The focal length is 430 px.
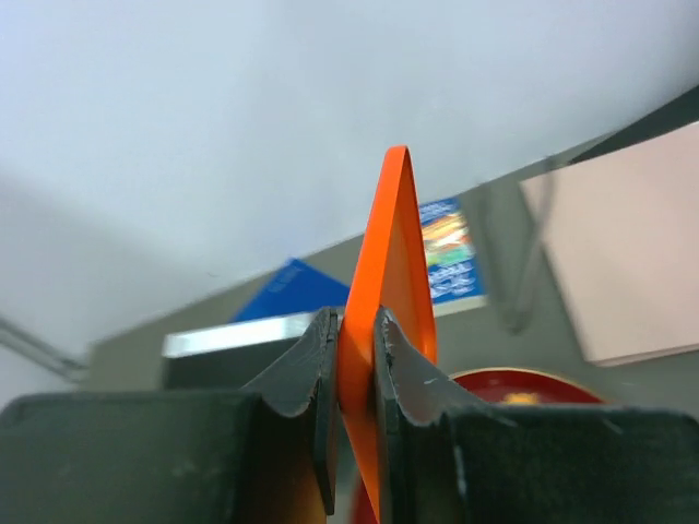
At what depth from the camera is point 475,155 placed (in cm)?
66.1

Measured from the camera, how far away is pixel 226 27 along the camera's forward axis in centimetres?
47.9

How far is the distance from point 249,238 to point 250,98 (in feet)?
0.750

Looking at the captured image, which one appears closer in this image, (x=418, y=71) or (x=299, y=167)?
(x=418, y=71)

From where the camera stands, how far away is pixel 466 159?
0.663 metres

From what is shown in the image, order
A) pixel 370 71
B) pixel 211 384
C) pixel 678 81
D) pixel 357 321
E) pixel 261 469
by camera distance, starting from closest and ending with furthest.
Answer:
pixel 261 469 → pixel 357 321 → pixel 370 71 → pixel 211 384 → pixel 678 81

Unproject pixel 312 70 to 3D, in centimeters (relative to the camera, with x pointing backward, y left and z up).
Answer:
(-52.9, 5.3, 24.0)

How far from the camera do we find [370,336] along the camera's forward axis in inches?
4.99

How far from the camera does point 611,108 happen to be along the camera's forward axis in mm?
650

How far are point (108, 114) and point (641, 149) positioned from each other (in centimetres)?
70.1

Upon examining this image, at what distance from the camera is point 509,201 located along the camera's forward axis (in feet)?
2.120

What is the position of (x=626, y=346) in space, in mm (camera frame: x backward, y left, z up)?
(-441, -283, -88)

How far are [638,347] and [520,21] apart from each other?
0.415 m

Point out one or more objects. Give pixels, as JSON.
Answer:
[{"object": "flat orange lid", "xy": [401, 234]}]

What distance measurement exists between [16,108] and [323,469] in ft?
2.002

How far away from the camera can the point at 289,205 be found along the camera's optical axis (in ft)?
2.164

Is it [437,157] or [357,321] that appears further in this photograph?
[437,157]

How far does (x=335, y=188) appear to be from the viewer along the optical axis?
2.148 ft
